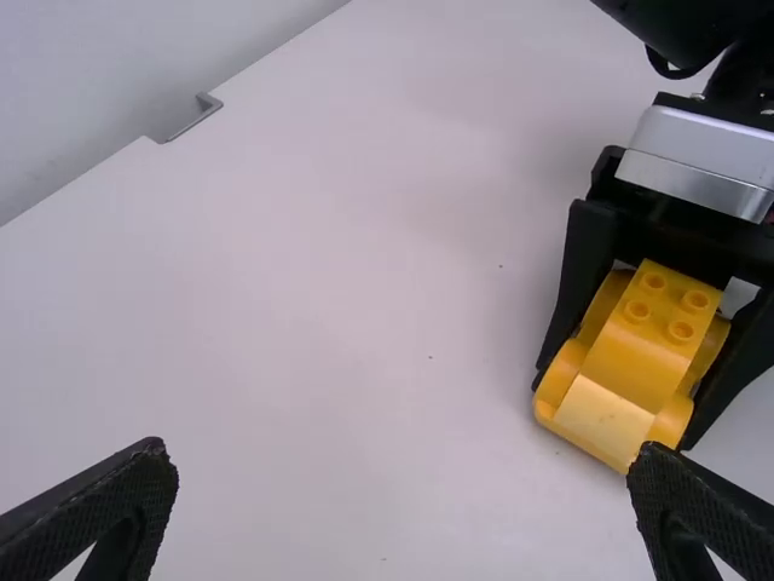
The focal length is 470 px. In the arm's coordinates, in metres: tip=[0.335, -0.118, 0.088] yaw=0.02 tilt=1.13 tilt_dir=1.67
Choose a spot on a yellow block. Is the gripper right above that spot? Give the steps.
Yellow block: at (641, 346)
Going straight down, the gripper lands at: (449, 566)
Error right in the picture ~ 0.082 m
Error up in the picture ~ 0.063 m
Picture right, in the arm's axes = (cos(yaw), sin(yaw)) = (cos(0.02), sin(0.02)) = (1.000, 0.020)
Picture up, in the arm's axes = (-sin(yaw), cos(yaw)) = (-0.020, 1.000)
Move = error right * picture right + error up * picture up = 0.082 * (1.000, 0.020) + 0.063 * (-0.020, 1.000) = (0.081, 0.065) m
New position = tip + move = (0.335, -0.118) + (0.081, 0.065) = (0.416, -0.053) m
Length of the move = sqrt(0.081**2 + 0.065**2) = 0.104 m
Lined up (within 0.02 m)? 0.104 >= 0.02, so no
